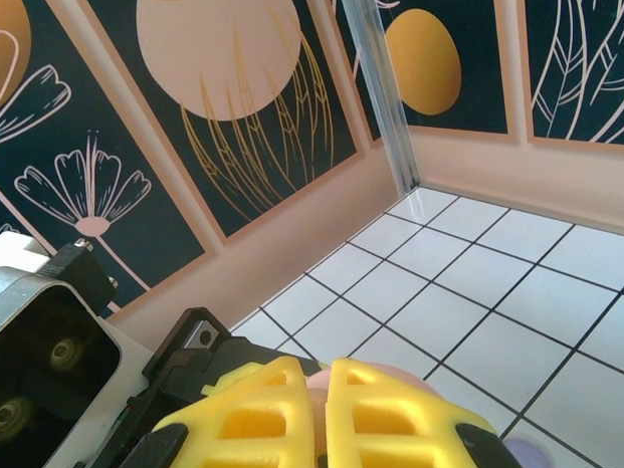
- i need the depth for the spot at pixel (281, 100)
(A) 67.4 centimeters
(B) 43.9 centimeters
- A
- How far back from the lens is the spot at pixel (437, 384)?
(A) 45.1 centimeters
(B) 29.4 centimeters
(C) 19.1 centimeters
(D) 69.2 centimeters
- A
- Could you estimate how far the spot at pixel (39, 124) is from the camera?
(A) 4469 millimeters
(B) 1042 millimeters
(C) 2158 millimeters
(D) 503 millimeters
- D
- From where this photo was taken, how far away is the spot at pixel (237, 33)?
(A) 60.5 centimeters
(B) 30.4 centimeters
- A
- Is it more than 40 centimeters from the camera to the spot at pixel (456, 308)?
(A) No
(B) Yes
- B
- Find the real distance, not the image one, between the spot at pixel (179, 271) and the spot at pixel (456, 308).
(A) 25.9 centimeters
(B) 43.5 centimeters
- B
